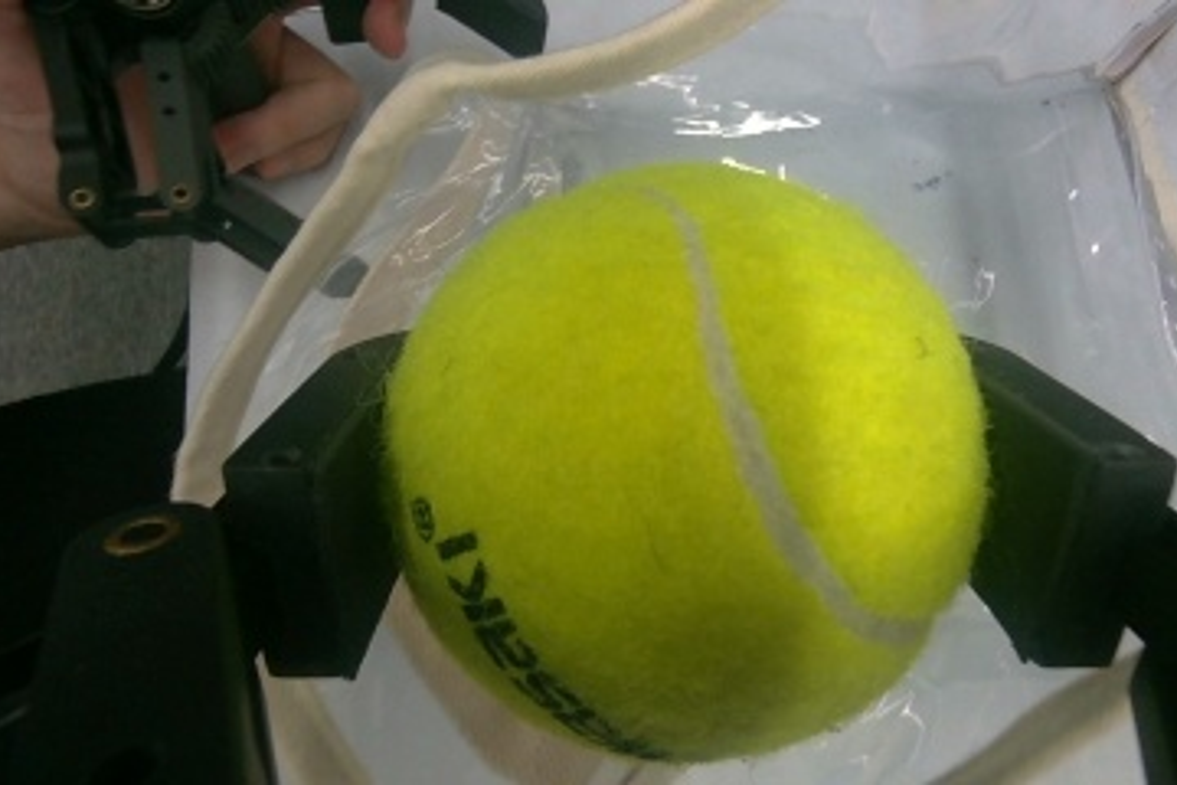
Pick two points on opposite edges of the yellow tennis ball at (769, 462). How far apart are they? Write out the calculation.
Real size ≈ 6.5 cm
Edge pixels: (390, 462), (985, 462)
Apparent size = 985 - 390 = 595 px
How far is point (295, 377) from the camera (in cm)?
27.9
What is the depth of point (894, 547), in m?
0.067
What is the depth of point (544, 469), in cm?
6.6
